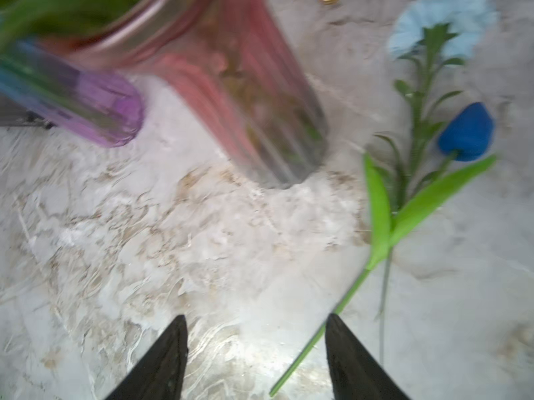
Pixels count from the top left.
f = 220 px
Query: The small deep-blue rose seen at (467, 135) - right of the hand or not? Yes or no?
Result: yes
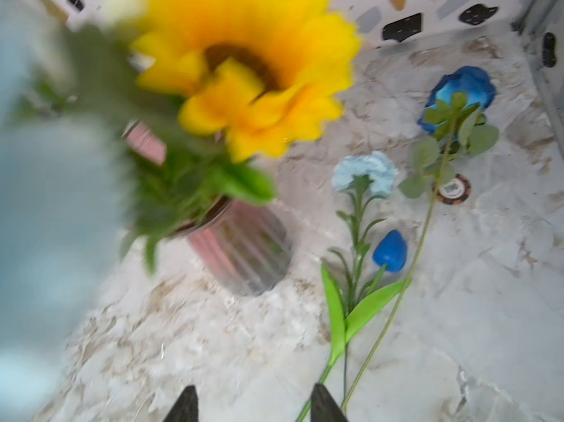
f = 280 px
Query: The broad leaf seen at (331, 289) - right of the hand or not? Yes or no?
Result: yes
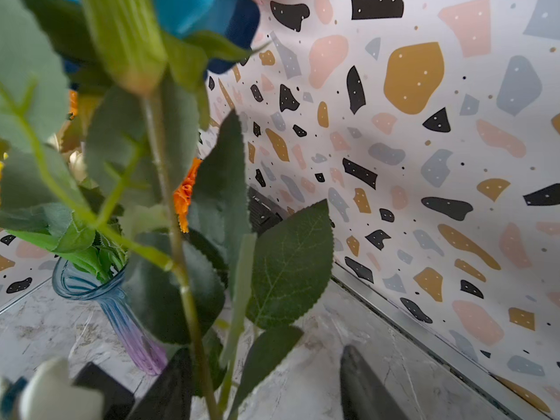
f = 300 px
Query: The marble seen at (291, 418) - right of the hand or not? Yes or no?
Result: yes
